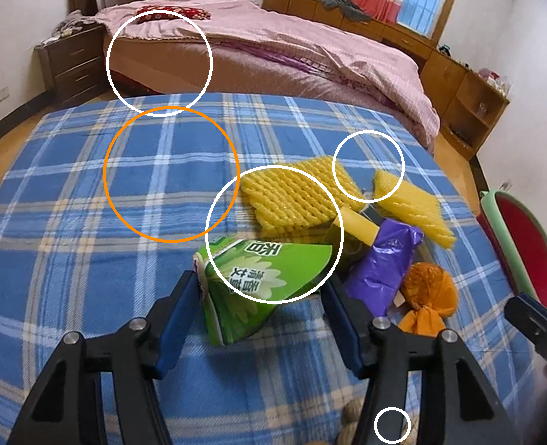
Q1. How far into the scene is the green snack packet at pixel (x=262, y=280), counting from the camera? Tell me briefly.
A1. It's 10.3 cm away.

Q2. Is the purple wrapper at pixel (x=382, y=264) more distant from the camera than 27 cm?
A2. no

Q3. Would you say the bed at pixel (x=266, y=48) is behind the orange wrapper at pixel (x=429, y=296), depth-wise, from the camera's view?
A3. yes

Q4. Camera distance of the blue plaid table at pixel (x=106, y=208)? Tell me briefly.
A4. Maybe 15.1 cm.

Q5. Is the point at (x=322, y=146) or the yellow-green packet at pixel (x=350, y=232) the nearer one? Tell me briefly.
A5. The yellow-green packet at pixel (x=350, y=232) is nearer the lens.

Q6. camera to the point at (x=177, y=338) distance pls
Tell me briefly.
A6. I'd say 8.1 cm.

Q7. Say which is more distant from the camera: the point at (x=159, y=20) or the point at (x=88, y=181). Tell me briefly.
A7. The point at (x=159, y=20) is the farther one.

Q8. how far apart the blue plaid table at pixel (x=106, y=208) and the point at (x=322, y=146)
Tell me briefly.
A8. Somewhere around 21.5 cm.

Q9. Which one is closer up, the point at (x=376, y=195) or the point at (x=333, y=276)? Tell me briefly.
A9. Closer: the point at (x=333, y=276)

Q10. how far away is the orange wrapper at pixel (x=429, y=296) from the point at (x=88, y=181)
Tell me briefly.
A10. Just about 27.7 cm.

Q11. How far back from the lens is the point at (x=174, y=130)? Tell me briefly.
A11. Estimated at 21.8 cm.

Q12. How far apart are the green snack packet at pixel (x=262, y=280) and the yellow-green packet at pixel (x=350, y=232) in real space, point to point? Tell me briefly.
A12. Just about 5.9 cm.

